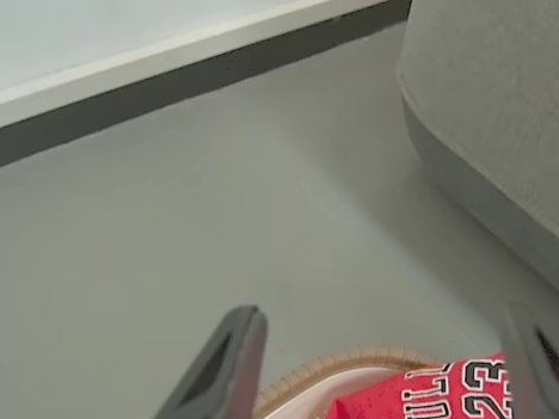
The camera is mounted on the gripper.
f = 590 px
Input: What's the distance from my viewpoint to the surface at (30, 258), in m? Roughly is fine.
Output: Looks like 0.51 meters.
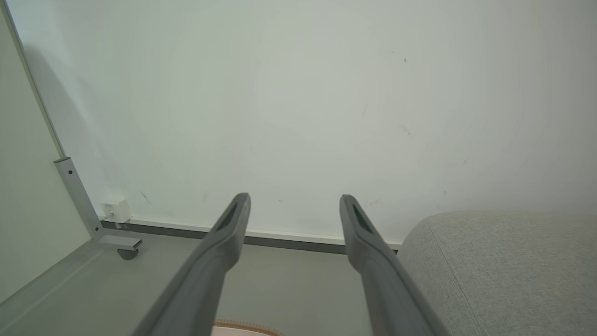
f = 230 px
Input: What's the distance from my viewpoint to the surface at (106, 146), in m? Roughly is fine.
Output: Looks like 0.80 meters.
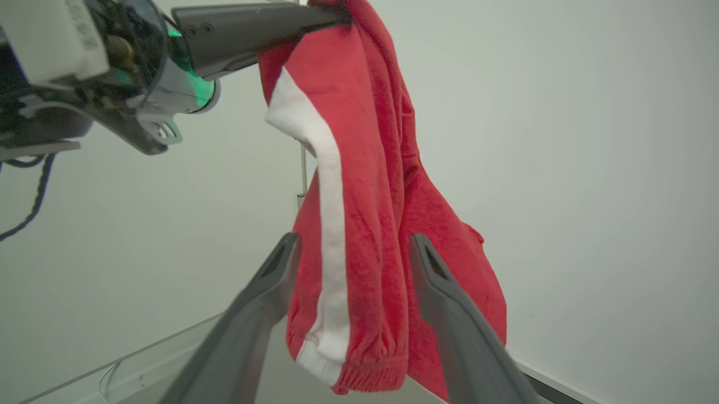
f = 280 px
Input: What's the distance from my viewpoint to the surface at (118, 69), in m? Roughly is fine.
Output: Looks like 0.10 meters.
